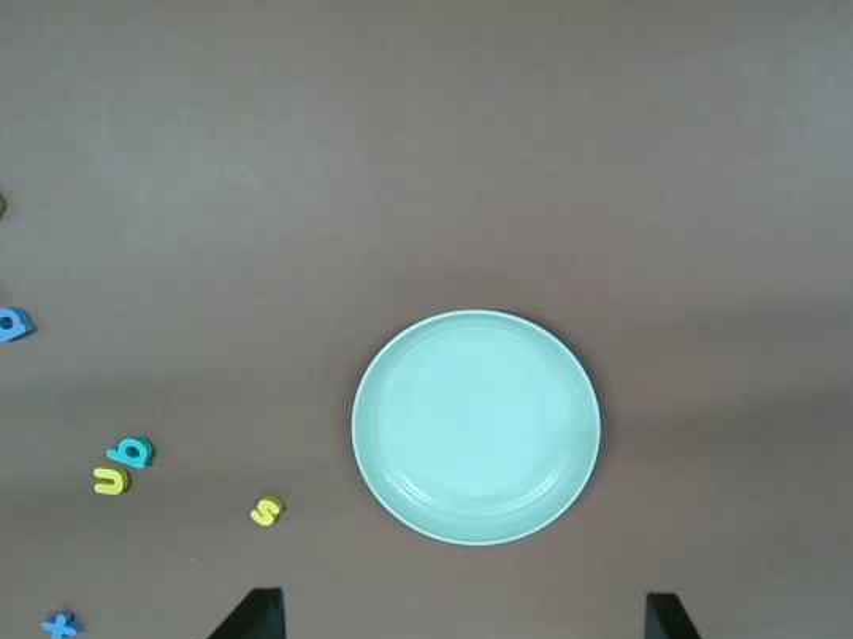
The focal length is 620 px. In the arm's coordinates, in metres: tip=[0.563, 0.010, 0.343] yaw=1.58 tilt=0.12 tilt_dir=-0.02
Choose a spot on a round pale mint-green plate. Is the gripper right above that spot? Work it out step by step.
Round pale mint-green plate: pixel (478, 408)
Where the gripper would land: (494, 359)
Error right in the picture: about -0.015 m
Error up in the picture: about -0.040 m
Picture right, in the arm's axes = (cos(yaw), sin(yaw)) = (cos(1.58), sin(1.58)) = (-0.009, 1.000)
Picture up, in the arm's axes = (-sin(yaw), cos(yaw)) = (-1.000, -0.009)
Move = error right * picture right + error up * picture up = -0.015 * (-0.009, 1.000) + (-0.040) * (-1.000, -0.009) = (0.040, -0.015) m
New position = tip + move = (0.563, 0.010) + (0.040, -0.015) = (0.603, -0.005) m
Length of the move = sqrt(0.040^2 + (-0.015)^2) = 0.043 m
Lined up (within 0.02 m)? 0.043 >= 0.02, so no
